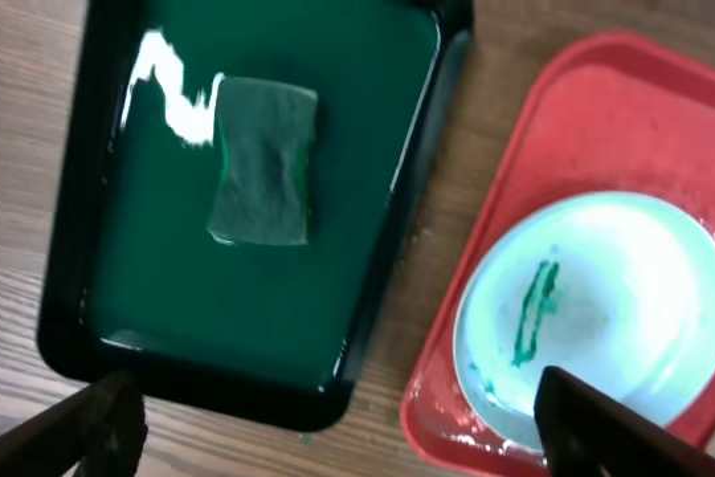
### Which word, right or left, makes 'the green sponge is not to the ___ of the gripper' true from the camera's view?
right

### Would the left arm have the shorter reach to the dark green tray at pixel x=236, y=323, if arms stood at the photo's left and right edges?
yes

